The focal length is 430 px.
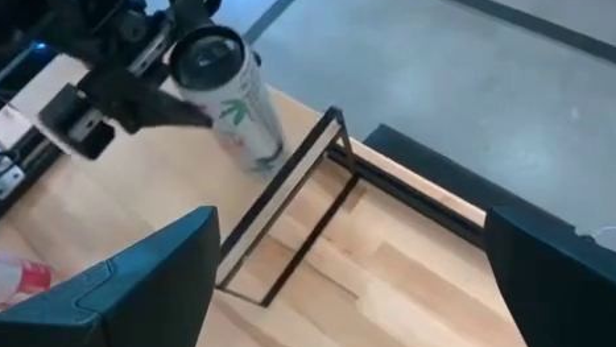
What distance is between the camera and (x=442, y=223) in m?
0.52

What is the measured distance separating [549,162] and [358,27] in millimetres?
921

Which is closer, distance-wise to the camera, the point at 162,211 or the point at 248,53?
the point at 248,53

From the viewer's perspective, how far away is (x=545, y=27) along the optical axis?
1.59m

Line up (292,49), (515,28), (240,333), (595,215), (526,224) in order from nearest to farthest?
(526,224) → (240,333) → (595,215) → (515,28) → (292,49)

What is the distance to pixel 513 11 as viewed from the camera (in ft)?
5.42

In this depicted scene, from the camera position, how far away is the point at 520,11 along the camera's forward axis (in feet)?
5.39

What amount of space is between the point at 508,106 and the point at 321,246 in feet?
3.96

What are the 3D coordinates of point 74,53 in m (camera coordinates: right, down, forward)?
(-0.181, -0.093, 0.336)

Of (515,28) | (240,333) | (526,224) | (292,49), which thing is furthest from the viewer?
(292,49)

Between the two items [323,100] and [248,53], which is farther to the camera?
[323,100]

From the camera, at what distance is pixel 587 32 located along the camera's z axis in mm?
1536

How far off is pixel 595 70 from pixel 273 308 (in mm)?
1505

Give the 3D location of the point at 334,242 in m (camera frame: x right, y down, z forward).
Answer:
(0.034, 0.086, 0.549)

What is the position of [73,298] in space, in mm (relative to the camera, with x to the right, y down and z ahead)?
(-34, 18, 65)

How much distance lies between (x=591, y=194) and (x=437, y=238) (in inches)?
41.53

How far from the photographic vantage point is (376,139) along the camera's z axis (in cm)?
93.7

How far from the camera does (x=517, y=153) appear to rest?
1404 mm

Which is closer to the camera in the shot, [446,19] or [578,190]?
[578,190]

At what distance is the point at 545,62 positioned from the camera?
152.4 centimetres

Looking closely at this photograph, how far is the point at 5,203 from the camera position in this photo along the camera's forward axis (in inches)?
26.75

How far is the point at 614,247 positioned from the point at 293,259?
113.7cm

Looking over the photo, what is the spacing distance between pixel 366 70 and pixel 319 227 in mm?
1241
